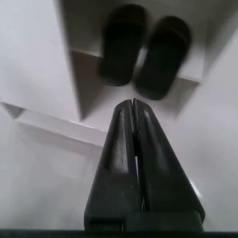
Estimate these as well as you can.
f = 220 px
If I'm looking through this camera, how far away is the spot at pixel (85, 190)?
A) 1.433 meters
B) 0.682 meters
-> B) 0.682 meters
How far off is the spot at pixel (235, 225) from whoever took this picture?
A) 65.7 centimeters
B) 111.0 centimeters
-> A) 65.7 centimeters
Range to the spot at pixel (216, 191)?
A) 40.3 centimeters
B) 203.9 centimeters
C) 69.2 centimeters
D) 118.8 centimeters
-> C) 69.2 centimeters
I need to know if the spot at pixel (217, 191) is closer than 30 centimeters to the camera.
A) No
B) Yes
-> A) No
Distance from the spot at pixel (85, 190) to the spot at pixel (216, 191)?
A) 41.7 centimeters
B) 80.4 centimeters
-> A) 41.7 centimeters
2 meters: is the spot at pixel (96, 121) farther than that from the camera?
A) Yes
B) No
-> B) No
